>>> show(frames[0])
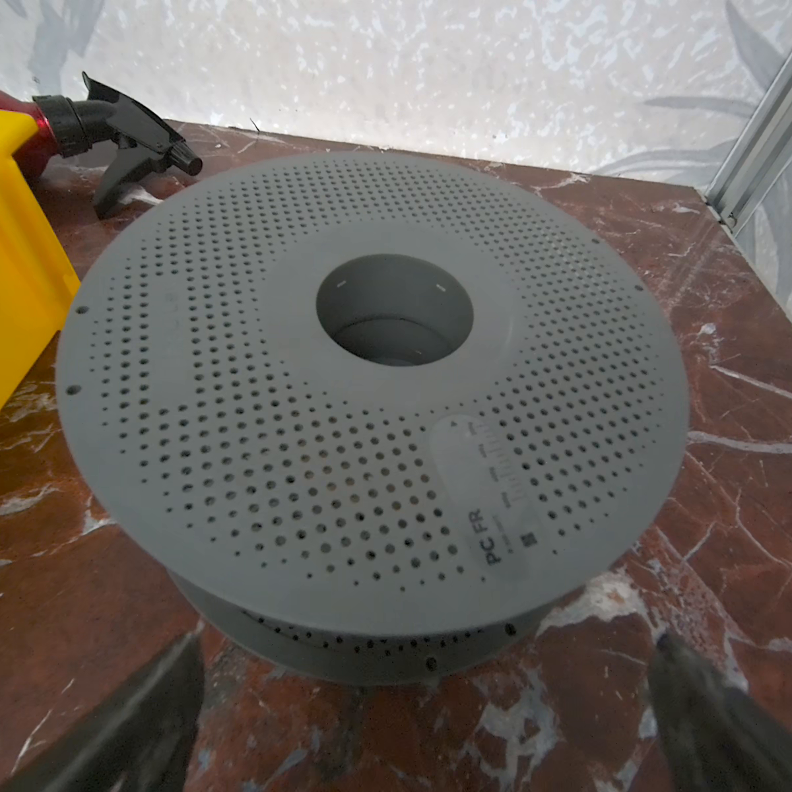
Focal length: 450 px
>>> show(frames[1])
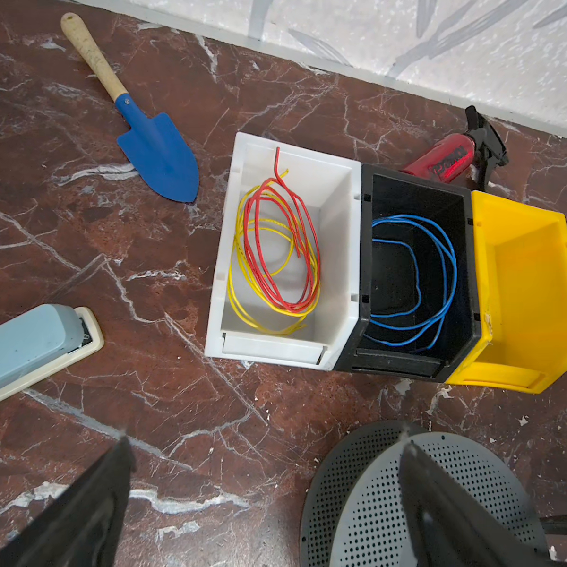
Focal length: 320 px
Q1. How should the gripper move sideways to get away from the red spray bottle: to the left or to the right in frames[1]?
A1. left

